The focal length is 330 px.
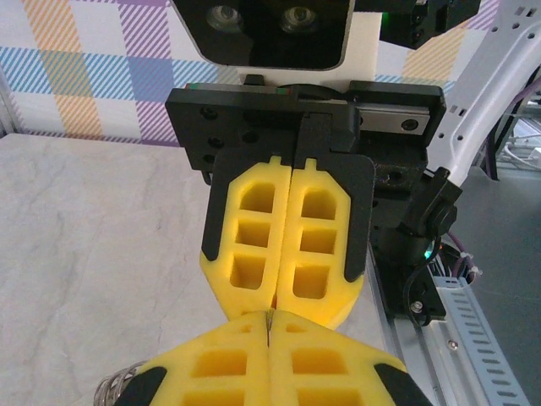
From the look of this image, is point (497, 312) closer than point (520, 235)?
Yes

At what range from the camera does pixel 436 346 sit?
14.18 inches

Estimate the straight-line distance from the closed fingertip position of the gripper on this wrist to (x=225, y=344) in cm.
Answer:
2.4

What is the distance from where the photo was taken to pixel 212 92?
12.0 centimetres

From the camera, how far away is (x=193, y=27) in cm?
8.3

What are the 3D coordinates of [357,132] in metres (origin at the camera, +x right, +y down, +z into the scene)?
(0.031, -0.024, 0.110)

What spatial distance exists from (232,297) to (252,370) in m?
0.037

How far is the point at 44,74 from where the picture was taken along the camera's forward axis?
0.671 meters

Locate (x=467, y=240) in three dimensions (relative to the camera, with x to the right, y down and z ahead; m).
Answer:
(0.304, 0.055, 0.497)

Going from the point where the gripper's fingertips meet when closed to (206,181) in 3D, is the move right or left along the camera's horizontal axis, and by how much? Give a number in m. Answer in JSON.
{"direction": "left", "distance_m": 0.030}

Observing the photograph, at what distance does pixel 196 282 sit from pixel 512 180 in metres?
0.631

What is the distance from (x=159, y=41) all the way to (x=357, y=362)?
682 millimetres

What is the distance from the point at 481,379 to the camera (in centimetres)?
33.3

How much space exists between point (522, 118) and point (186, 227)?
919mm

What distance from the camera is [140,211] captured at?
1.694 feet

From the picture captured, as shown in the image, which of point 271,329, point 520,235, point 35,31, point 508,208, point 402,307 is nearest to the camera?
point 271,329

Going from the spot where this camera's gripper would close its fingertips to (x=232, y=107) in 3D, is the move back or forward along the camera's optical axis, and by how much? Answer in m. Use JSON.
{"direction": "forward", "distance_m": 0.023}

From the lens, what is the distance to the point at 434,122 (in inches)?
4.72

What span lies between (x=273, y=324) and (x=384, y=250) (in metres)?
0.380

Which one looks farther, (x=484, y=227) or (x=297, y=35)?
(x=484, y=227)

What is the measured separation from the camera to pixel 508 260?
0.469m

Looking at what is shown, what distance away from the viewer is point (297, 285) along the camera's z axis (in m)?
0.102

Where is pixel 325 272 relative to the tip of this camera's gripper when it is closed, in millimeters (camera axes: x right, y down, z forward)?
(17, -15, 6)

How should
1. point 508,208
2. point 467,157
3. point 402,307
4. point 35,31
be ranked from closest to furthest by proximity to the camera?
1. point 467,157
2. point 402,307
3. point 508,208
4. point 35,31

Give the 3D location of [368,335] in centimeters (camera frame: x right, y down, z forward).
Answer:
(11.5, 14.6, 36.8)

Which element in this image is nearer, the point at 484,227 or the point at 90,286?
the point at 90,286
